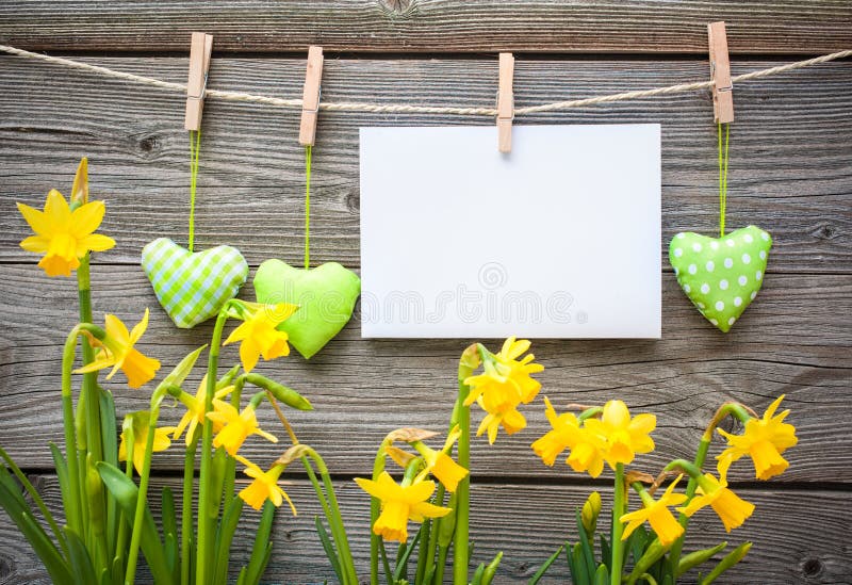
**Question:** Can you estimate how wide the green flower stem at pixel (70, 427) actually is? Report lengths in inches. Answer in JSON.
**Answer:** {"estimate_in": 0.2}

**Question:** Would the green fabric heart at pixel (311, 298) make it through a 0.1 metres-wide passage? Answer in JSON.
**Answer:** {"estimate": true}

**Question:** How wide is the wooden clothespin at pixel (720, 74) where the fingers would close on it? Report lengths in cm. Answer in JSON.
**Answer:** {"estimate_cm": 1.2}

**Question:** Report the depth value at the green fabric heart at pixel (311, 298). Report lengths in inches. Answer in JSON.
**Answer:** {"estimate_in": 24.3}

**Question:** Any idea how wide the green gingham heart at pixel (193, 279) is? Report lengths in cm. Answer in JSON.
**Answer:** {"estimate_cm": 5.9}

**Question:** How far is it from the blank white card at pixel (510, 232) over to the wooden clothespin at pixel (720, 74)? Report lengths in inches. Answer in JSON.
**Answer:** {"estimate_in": 6.4}

